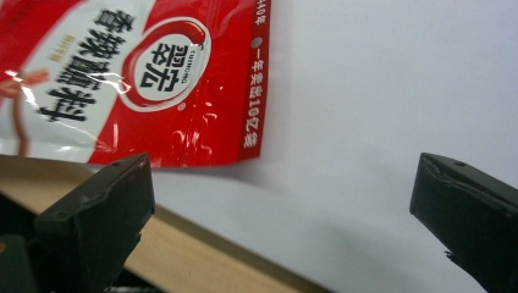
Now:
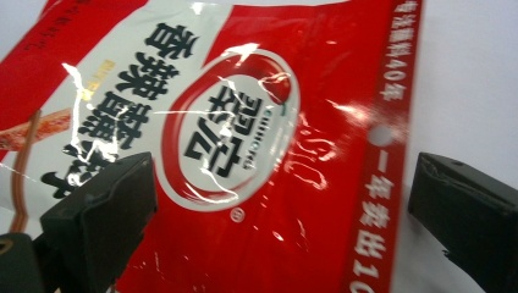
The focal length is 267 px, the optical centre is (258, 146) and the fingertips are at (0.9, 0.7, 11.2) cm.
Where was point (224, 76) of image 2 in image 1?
[159, 37]
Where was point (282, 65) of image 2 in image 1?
[198, 23]
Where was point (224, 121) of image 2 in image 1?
[164, 62]
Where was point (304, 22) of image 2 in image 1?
out of view
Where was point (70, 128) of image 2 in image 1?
[49, 80]
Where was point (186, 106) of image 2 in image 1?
[135, 58]
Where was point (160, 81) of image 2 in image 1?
[112, 47]
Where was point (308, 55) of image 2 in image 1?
[213, 15]
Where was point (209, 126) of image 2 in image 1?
[154, 67]
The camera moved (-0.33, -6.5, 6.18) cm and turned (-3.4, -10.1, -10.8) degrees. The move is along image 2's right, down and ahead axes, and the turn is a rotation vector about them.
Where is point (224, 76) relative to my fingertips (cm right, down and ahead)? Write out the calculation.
In image 1: (159, 37)
Lens distortion: small
Corrected for the turn = (159, 37) rotated by (3.4, 10.1, 10.8) degrees = (230, 11)
Parallax in y = 11 − 76 = -65 px
Pixels from centre = 11 − 146 = -135 px
Depth = (focal length × move down − pixels from centre × move ahead) ÷ parallax = (267 × (-6.5) − (-135) × 6.18) ÷ (-65) = (-1735.5 − (-834.3)) ÷ (-65) = -901.2 ÷ (-65) = 13.9 cm
Right of the camera = (x − centre x) × depth ÷ focal length = (224 − 258) × 13.9 ÷ 267 = -1.8 cm
Down from the camera = (y − centre y) × depth ÷ focal length = (76 − 146) × 13.9 ÷ 267 = -3.6 cm
From the fingertips = (right, down, depth) − fingertips = (-1.8, -3.6, 13.9) − (0.9, 0.7, 11.2) = (-2.7, -4.3, 2.7) cm
Between the fingers? no
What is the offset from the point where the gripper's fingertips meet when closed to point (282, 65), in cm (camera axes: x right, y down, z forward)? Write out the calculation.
In image 1: (198, 23)
Lens distortion: small
Corrected for the turn = (198, 23) rotated by (3.4, 10.1, 10.8) degrees = (270, 1)
Parallax in y = 1 − 65 = -64 px
Pixels from centre = 1 − 146 = -145 px
Depth = (focal length × move down − pixels from centre × move ahead) ÷ parallax = (267 × (-6.5) − (-145) × 6.18) ÷ (-64) = (-1735.5 − (-896.1)) ÷ (-64) = -839.4 ÷ (-64) = 13.1 cm
Right of the camera = (x − centre x) × depth ÷ focal length = (282 − 258) × 13.1 ÷ 267 = 1.2 cm
Down from the camera = (y − centre y) × depth ÷ focal length = (65 − 146) × 13.1 ÷ 267 = -4.0 cm
From the fingertips = (right, down, depth) − fingertips = (1.2, -4.0, 13.1) − (0.9, 0.7, 11.2) = (0.3, -4.7, 1.9) cm
Between the fingers? no
